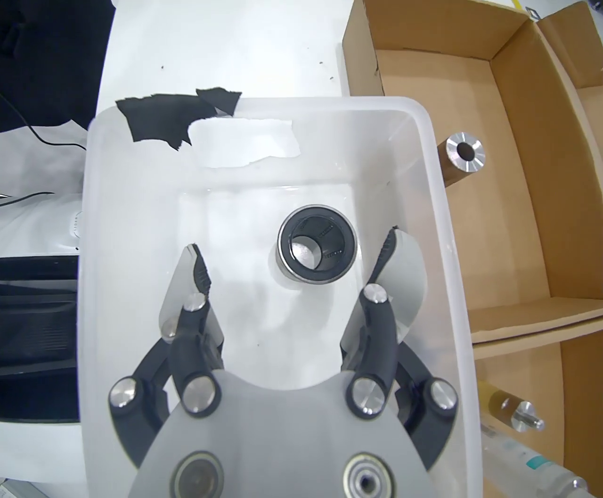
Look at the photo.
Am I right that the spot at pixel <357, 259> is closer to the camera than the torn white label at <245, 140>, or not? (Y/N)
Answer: N
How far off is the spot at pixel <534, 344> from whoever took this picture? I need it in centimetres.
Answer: 14.5 centimetres
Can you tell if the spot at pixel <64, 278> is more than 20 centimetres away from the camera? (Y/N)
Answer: Y
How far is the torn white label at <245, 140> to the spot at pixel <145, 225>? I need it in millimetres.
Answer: 99 millimetres
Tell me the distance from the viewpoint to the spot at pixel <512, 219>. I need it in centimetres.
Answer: 23.1 centimetres
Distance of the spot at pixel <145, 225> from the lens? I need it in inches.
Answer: 6.6 inches
